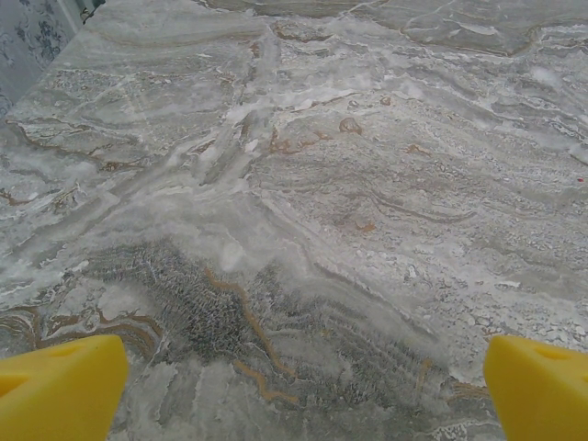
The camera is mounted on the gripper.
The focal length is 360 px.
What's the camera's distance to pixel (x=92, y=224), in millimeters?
That's 187 millimeters.
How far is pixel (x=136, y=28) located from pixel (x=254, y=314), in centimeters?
It's about 28.9 centimeters.
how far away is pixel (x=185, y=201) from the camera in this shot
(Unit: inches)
I'd say 7.6 inches.
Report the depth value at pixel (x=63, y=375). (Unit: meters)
Approximately 0.072 meters.
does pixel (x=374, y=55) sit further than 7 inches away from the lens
Yes.
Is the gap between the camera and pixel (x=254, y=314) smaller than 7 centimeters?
No.
